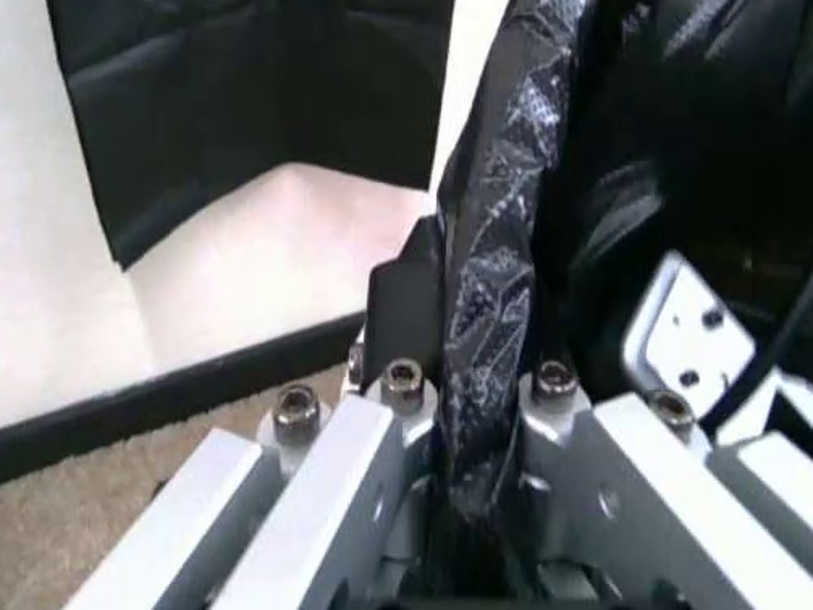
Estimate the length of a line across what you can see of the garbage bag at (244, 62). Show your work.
Physical span ≈ 27.2 cm
Opposite edges: (60, 62), (443, 62)
Span in the image = 443 − 60 = 383 px
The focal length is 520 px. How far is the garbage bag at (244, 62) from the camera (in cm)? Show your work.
Distance = focal length × physical span ÷ span in the image = 520 × 27.2 ÷ 383 = 36.9 cm
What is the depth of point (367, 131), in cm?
46.4
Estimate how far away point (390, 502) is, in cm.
8.6
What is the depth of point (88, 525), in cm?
48.1
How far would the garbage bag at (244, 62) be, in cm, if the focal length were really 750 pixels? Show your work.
Distance = focal length × physical span ÷ span in the image = 750 × 27.2 ÷ 383 = 53.3 cm
